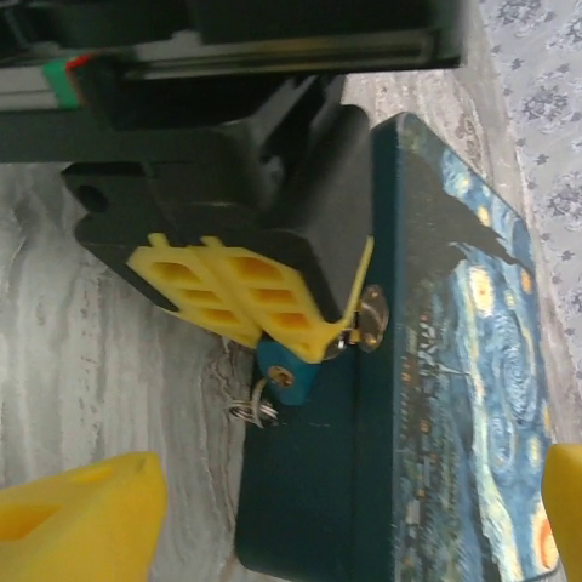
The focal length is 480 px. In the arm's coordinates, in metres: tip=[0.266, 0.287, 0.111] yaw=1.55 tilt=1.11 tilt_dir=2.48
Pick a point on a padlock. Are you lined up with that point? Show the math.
Padlock: at (287, 370)
Where the gripper would land if lowered straight down: (129, 473)
Gap right in the image ~ 0.025 m
Gap up in the image ~ 0.030 m
Image right, in the arm's axes = (cos(yaw), sin(yaw)) = (cos(1.55), sin(1.55)) = (0.021, 1.000)
Image up, in the arm's axes = (-sin(yaw), cos(yaw)) = (-1.000, 0.021)
Move = gap right * image right + gap up * image up = 0.025 * (0.021, 1.000) + 0.030 * (-1.000, 0.021) = (-0.029, 0.026) m
New position = tip + move = (0.266, 0.287) + (-0.029, 0.026) = (0.237, 0.313) m
Distance to move = sqrt((-0.029)**2 + 0.026**2) = 0.039 m
Lined up (within 0.02 m)? 0.039 >= 0.02, so no
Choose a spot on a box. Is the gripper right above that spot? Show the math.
Box: at (444, 401)
Where the gripper would land if lowered straight down: (129, 473)
Gap right in the image ~ 0.070 m
Gap up in the image ~ 0.020 m
Image right, in the arm's axes = (cos(yaw), sin(yaw)) = (cos(1.55), sin(1.55)) = (0.021, 1.000)
Image up, in the arm's axes = (-sin(yaw), cos(yaw)) = (-1.000, 0.021)
Move = gap right * image right + gap up * image up = 0.070 * (0.021, 1.000) + 0.020 * (-1.000, 0.021) = (-0.019, 0.070) m
New position = tip + move = (0.266, 0.287) + (-0.019, 0.070) = (0.247, 0.357) m
Distance to move = sqrt((-0.019)**2 + 0.070**2) = 0.073 m
Lined up (within 0.02 m)? 0.073 >= 0.02, so no
